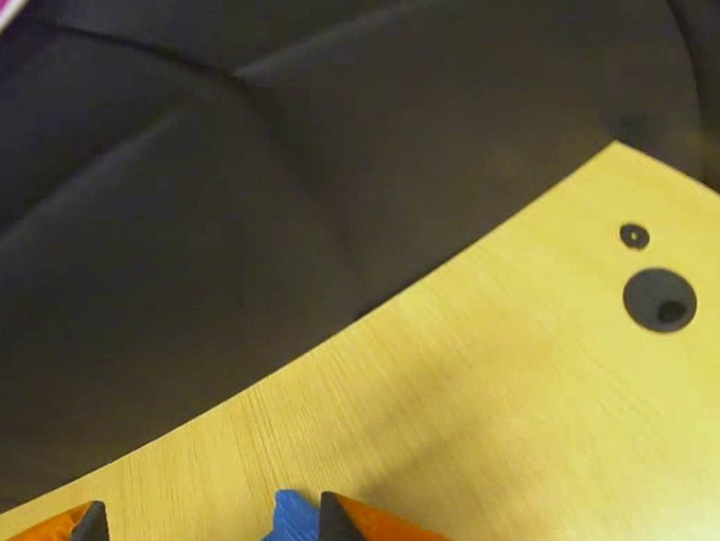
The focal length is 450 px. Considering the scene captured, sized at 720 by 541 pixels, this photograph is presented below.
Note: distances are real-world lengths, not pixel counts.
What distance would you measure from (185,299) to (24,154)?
0.473ft

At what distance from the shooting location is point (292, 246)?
0.28 metres

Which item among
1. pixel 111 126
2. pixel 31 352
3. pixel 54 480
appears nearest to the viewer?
pixel 111 126

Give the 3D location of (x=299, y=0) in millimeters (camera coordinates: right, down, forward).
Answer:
(-15, -158, 190)

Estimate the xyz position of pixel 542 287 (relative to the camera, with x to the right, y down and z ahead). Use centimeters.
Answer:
(13.7, 0.9, 31.0)

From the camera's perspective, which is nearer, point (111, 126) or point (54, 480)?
point (111, 126)

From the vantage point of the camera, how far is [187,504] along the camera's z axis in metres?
0.28

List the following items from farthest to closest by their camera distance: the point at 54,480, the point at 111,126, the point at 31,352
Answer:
the point at 54,480, the point at 31,352, the point at 111,126

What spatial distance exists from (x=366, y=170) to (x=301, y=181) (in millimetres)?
43

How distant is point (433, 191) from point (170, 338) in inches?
8.51

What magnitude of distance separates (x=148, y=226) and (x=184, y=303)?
69mm

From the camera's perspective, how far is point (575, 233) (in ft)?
1.09

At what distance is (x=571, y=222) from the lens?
0.34 meters

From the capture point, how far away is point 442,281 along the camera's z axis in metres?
0.35

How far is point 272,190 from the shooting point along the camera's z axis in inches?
9.80

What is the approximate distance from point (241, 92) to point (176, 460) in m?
0.32

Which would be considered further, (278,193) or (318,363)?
(318,363)

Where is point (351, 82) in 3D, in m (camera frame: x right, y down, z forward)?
(0.004, -0.118, 0.230)

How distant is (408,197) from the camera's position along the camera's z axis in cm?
29.7

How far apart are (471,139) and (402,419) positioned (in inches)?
8.48

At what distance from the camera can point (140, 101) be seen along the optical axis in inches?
7.23

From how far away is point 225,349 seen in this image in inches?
12.12

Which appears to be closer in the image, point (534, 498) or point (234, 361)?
point (534, 498)
